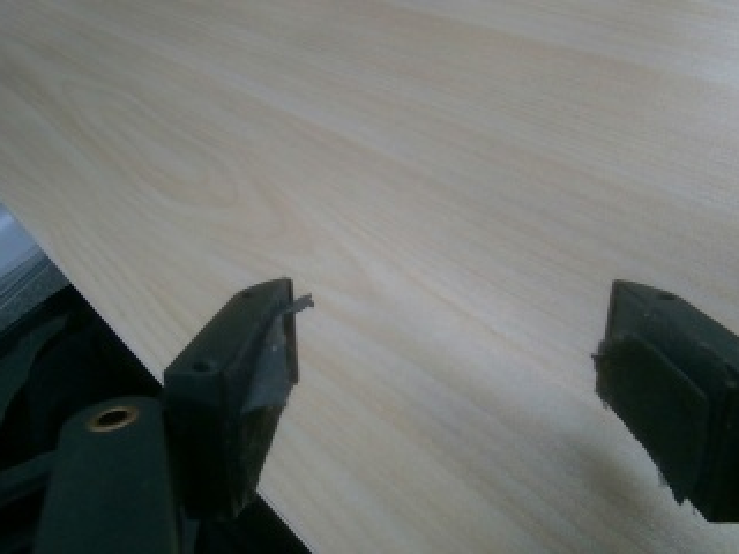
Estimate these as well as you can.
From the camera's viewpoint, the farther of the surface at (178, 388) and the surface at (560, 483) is the surface at (560, 483).
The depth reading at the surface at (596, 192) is 15.2 centimeters.
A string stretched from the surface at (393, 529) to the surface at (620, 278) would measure 8.9 centimeters.
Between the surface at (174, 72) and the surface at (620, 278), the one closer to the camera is the surface at (620, 278).
